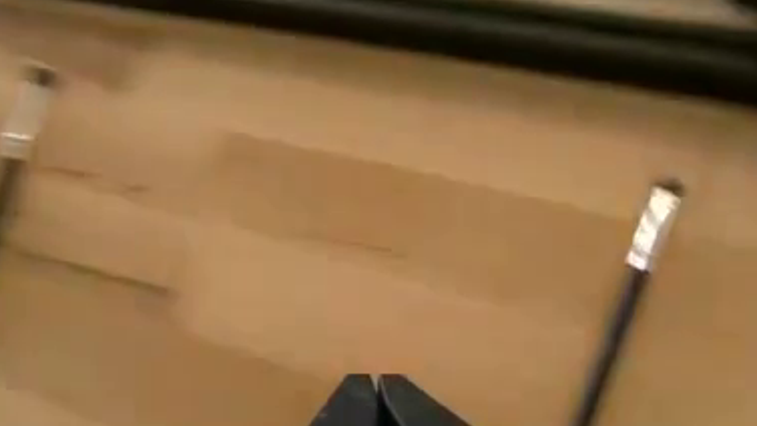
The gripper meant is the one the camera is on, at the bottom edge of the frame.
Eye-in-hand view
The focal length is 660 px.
Please say whether the silver ferrule at (x=663, y=199) lies to the right of the robot's hand. Yes or no?
yes
After a 6.7 centimeters push forward along its pointing axis, is the end effector still shy of the silver ferrule at (x=663, y=199)? Yes or no?
yes
